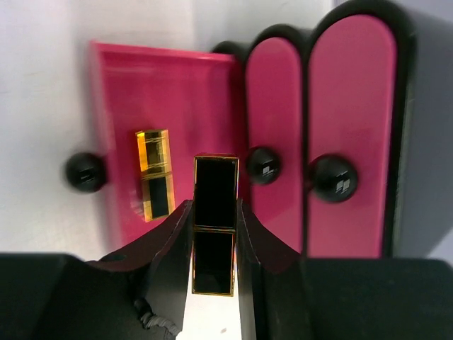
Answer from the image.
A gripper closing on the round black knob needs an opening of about 1.1 in.
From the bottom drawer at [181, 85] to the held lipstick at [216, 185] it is 5.5 in.
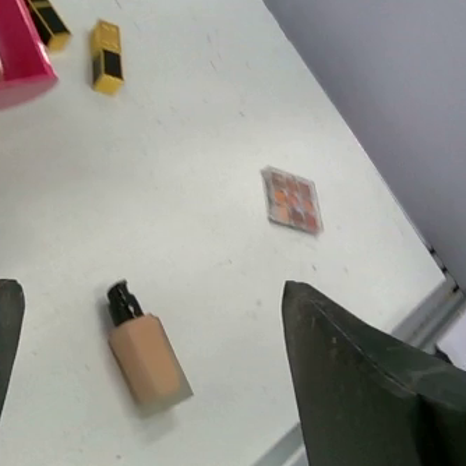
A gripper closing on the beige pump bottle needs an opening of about 1.6 in.
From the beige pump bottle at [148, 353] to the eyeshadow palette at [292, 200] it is 11.5 in.
